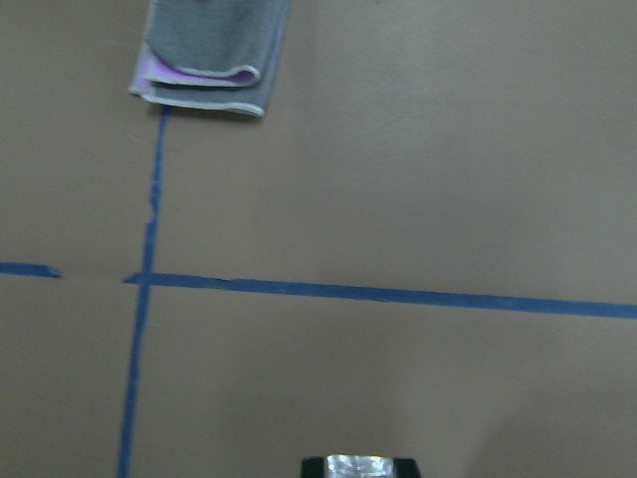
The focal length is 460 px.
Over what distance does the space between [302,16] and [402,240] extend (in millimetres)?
210

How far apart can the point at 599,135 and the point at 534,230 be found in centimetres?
8.9

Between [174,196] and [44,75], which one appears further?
[44,75]

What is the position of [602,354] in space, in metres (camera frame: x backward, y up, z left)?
(-0.324, -0.082, -0.200)

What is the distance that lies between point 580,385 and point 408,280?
0.14 meters

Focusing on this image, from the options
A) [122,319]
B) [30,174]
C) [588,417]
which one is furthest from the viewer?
[30,174]

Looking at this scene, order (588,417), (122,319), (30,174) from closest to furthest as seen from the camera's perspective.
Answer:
(588,417) → (122,319) → (30,174)

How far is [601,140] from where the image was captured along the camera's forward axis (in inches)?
13.69

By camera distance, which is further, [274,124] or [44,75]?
[44,75]

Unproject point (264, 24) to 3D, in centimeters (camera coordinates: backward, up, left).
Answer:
(-37.0, 17.1, 4.5)

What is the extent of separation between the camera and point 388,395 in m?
0.34

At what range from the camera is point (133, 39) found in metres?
0.41

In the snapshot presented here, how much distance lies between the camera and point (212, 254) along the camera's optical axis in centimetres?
36.8

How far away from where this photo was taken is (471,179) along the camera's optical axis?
35.4cm

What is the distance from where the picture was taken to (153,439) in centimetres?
35.0

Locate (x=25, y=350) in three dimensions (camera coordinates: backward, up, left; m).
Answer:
(-0.373, -0.092, 0.239)

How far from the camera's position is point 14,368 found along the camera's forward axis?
0.37 metres

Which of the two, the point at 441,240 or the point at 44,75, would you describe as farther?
the point at 44,75

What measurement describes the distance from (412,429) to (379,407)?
27 mm

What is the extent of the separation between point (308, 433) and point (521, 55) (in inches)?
13.22

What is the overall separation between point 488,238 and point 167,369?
10.45 inches

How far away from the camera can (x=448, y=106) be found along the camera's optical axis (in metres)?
0.37

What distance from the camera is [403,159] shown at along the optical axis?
36.3 cm
